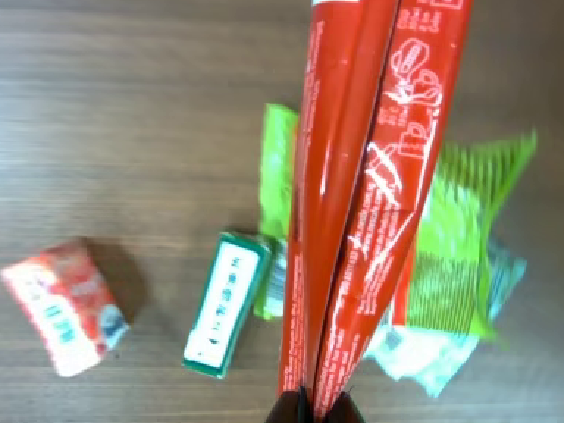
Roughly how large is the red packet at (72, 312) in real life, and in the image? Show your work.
True span ≈ 7.1 cm
Endpoints: (39, 254), (100, 360)
Apparent span = sqrt((100 - 39)^2 + (360 - 254)^2) = 122 px
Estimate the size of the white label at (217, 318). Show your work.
True span ≈ 8.2 cm
Endpoints: (202, 363), (242, 247)
Apparent span = sqrt((242 - 202)^2 + (363 - 247)^2) = 123 px
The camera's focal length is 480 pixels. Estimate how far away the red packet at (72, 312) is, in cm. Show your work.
Depth = focal length * true span / apparent span = 480 * 7.1 / 122 = 27.9 cm
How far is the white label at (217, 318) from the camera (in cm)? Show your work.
Depth = focal length * true span / apparent span = 480 * 8.2 / 123 = 32.0 cm
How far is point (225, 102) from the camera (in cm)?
30.9
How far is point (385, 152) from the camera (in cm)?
8.4
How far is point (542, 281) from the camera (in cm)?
35.9
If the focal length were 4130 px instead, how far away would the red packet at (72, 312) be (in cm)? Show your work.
Depth = focal length * true span / apparent span = 4130 * 7.1 / 122 = 240.4 cm
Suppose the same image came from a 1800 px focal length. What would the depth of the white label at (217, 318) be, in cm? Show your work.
Depth = focal length * true span / apparent span = 1800 * 8.2 / 123 = 120.0 cm
